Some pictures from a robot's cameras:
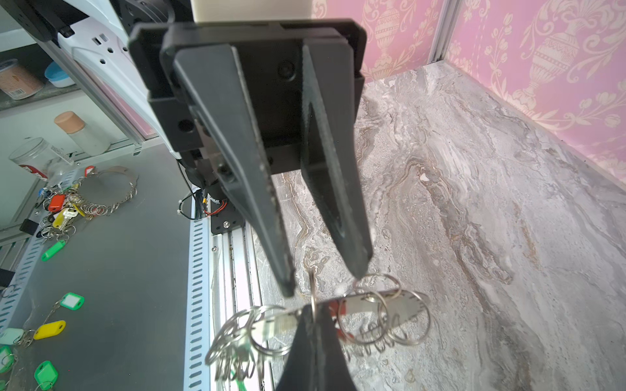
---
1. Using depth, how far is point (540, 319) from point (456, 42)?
74.5 centimetres
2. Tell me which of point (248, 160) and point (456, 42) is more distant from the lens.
point (456, 42)
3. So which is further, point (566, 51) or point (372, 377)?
point (566, 51)
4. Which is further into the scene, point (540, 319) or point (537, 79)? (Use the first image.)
point (537, 79)
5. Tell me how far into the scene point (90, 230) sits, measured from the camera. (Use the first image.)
50.6 centimetres
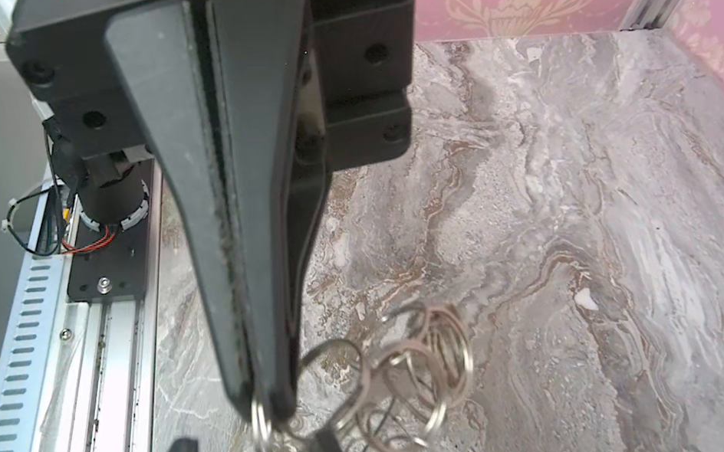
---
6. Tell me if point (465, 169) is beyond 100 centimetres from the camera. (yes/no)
no
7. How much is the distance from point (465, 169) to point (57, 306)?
43.9 centimetres
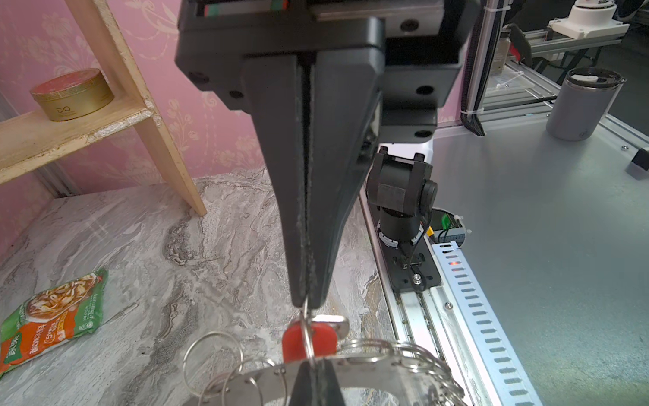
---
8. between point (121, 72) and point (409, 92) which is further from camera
point (121, 72)
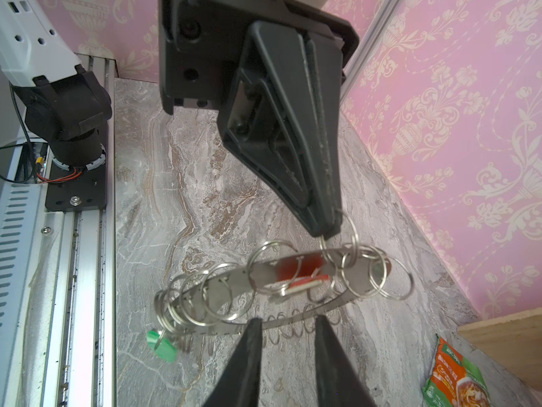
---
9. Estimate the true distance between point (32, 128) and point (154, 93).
30.0 centimetres
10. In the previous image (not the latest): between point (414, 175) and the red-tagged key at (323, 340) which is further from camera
point (414, 175)
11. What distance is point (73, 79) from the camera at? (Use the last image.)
30.9 centimetres
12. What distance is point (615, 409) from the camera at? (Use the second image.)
47.6 centimetres
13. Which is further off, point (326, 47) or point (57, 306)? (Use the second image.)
point (57, 306)
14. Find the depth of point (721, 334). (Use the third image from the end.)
53.6 centimetres
